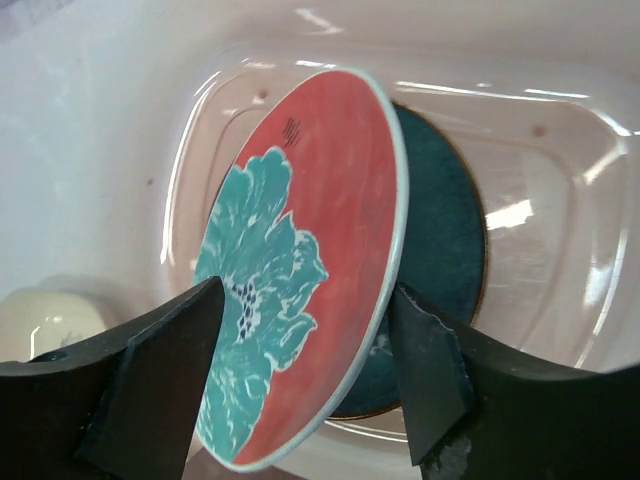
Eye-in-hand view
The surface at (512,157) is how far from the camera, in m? about 0.257 m
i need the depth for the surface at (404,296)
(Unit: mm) about 127 mm
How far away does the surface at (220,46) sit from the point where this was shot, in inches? about 13.3 in
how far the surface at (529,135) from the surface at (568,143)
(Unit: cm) about 2.3 cm
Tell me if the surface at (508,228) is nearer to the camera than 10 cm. no
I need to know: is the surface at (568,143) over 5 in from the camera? yes
